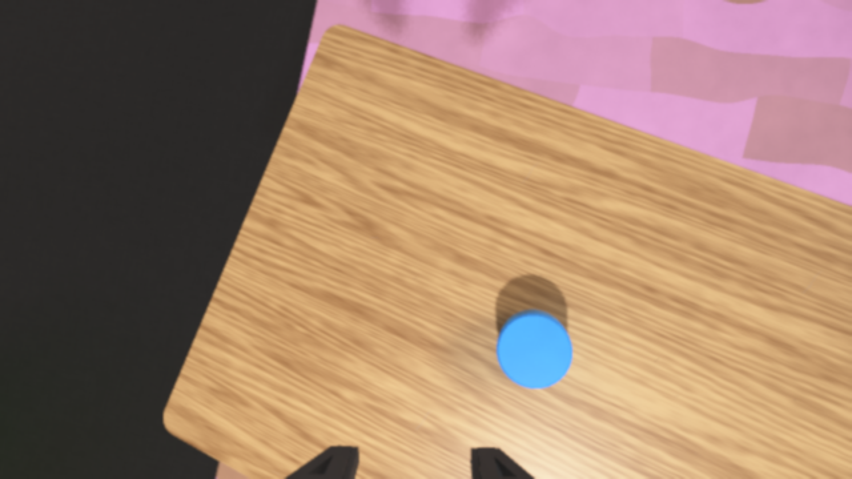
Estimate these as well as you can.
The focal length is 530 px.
Q1. hand lined up w/ the cylinder seen at (534, 349) to within 4 cm?
A1. No.

Q2. hand lined up w/ pixel (437, 415) to within 5 cm?
A2. No.

Q3. hand lined up w/ pixel (434, 137) to within 4 cm?
A3. No.

Q4. Along the gripper's pointing direction, how far is the fingertip plane from the cylinder seen at (534, 349), in centimetres? Tell me briefly.
A4. Approximately 16.1 cm.

Q5. In the wrist camera image, what side-to-side and up-down translation aligns the tool tip with pixel (625, 220), in centimetres? Answer in a sentence.
A5. Move 11.5 cm right and 3.1 cm up to align with pixel (625, 220).

Q6. What distance separates pixel (437, 415) from the camera, in centimetres? Answer in a sentence.
A6. That's 32.4 cm.

